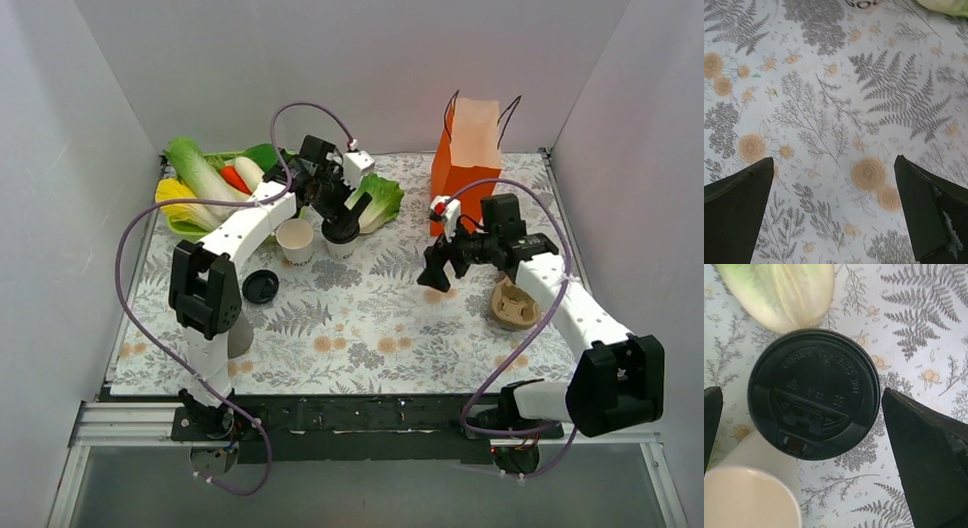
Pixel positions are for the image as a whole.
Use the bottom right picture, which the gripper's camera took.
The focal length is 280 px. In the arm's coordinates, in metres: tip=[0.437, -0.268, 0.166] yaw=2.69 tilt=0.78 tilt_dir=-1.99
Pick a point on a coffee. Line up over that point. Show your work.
Coffee: at (814, 380)
Where the gripper would land: (804, 385)
Gap right in the picture ≈ 0.007 m
Gap up in the picture ≈ 0.003 m
Picture right, in the arm's axes = (cos(yaw), sin(yaw)) = (cos(2.69), sin(2.69)) = (-0.900, 0.436)
Picture up, in the arm's axes = (-sin(yaw), cos(yaw)) = (-0.436, -0.900)
Move = gap right × picture right + gap up × picture up = 0.007 × (-0.900, 0.436) + 0.003 × (-0.436, -0.900) = (-0.008, 0.000) m
New position = tip + move = (0.437, -0.268) + (-0.008, 0.000) = (0.429, -0.268) m
Distance to move = √((-0.008)² + 0.000²) = 0.008 m
Already lined up (within 0.02 m)? 0.008 < 0.02, so yes
